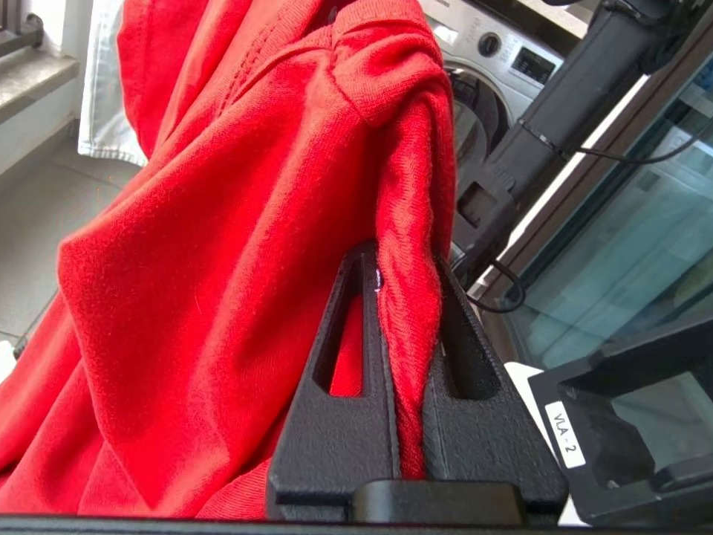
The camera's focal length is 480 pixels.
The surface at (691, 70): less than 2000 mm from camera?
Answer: Yep
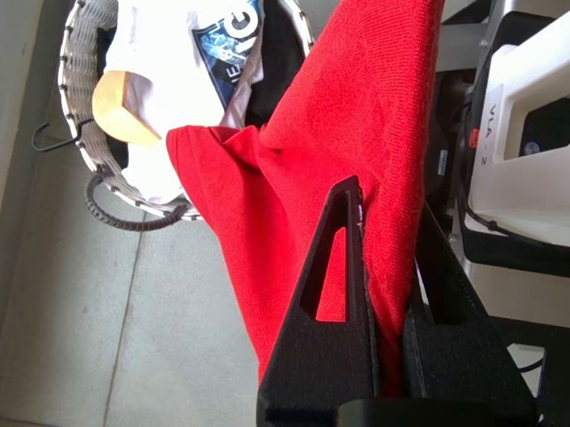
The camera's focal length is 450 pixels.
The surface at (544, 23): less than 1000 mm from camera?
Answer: Yep
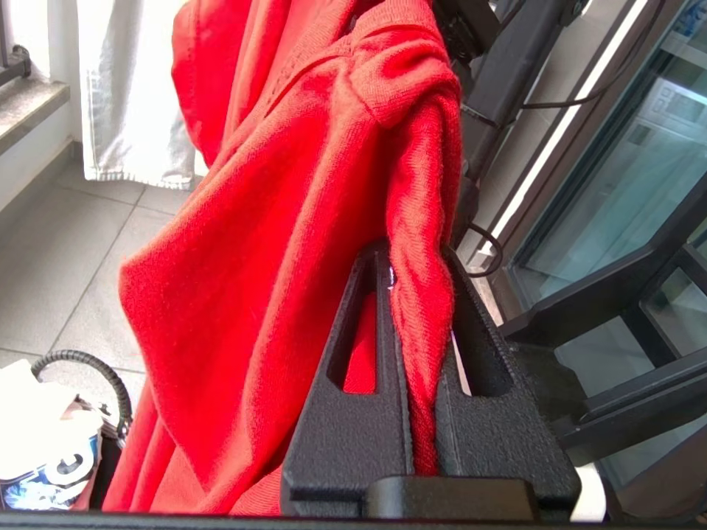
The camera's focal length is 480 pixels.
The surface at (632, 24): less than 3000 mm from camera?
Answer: Yep
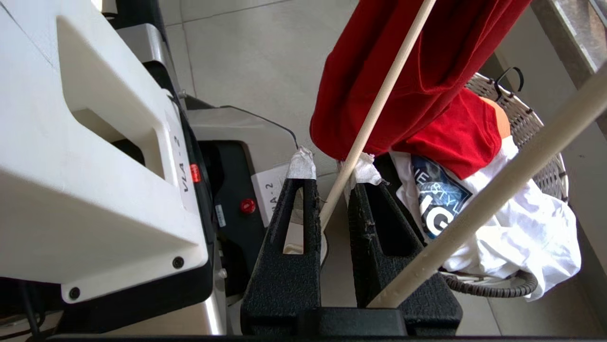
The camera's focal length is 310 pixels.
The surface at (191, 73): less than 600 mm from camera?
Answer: Nope
